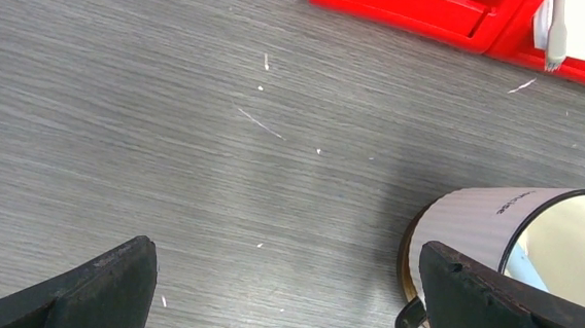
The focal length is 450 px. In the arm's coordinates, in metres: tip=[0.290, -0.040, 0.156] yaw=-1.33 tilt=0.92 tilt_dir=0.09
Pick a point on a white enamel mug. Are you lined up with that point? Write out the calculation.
White enamel mug: at (584, 232)
Spot straight below the gripper: (248, 230)
Gap right in the picture ≈ 0.162 m
Gap up in the picture ≈ 0.001 m
Picture right, in the arm's axes = (cos(yaw), sin(yaw)) = (cos(-1.33), sin(-1.33)) = (0.238, -0.971)
Picture up, in the arm's axes = (-sin(yaw), cos(yaw)) = (0.971, 0.238)
Move = gap right * picture right + gap up * picture up = 0.162 * (0.238, -0.971) + 0.001 * (0.971, 0.238) = (0.040, -0.157) m
Goal = tip + move = (0.290, -0.040) + (0.040, -0.157) = (0.330, -0.197) m
Distance to move = sqrt(0.040^2 + (-0.157)^2) = 0.162 m
Lined up (within 0.02 m)? 0.162 >= 0.02, so no
